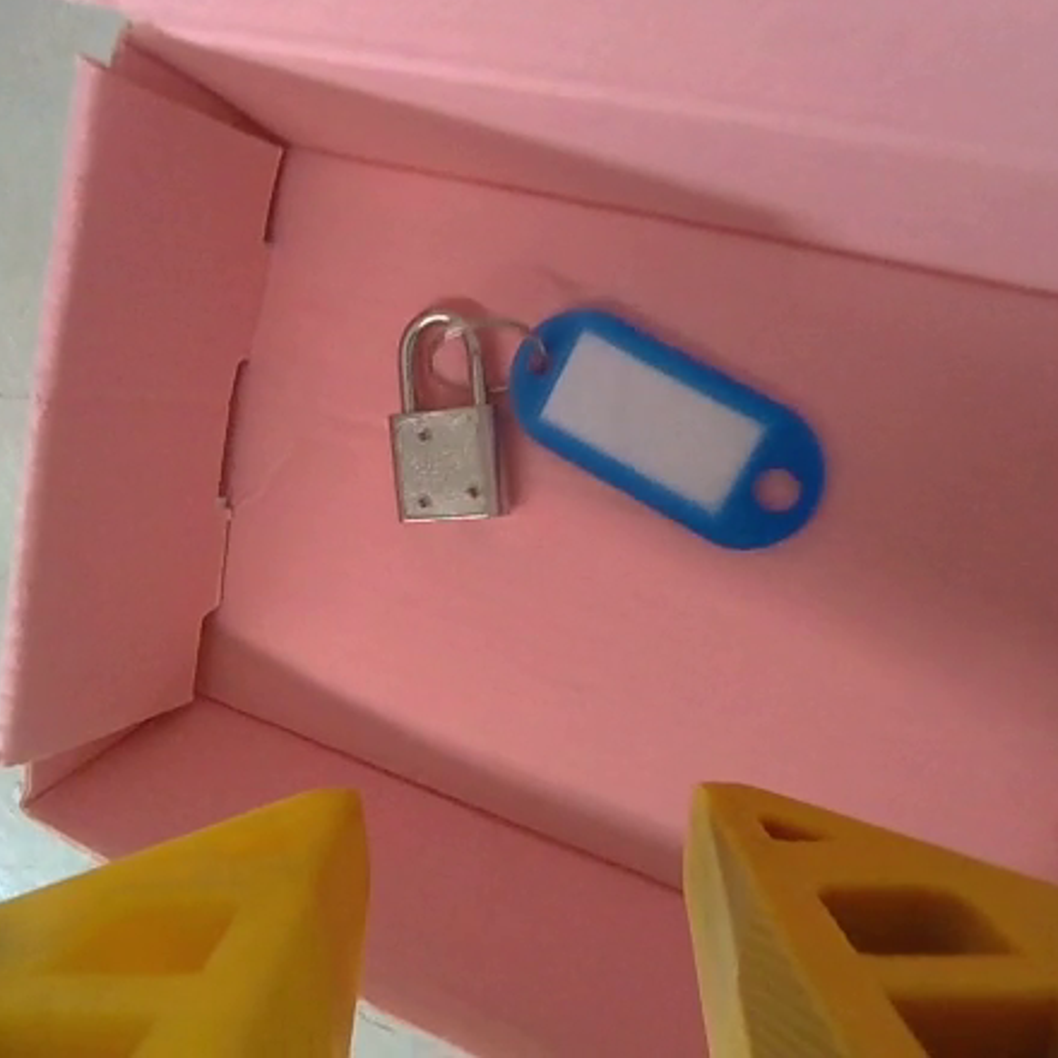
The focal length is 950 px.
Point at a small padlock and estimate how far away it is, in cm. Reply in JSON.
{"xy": [441, 446], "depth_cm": 14.7}
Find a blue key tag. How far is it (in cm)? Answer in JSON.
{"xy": [611, 397], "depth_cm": 14.0}
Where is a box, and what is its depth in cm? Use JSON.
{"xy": [934, 167], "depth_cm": 9.6}
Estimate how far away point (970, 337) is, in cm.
12.6
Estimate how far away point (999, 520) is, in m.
0.127
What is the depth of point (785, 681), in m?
0.139
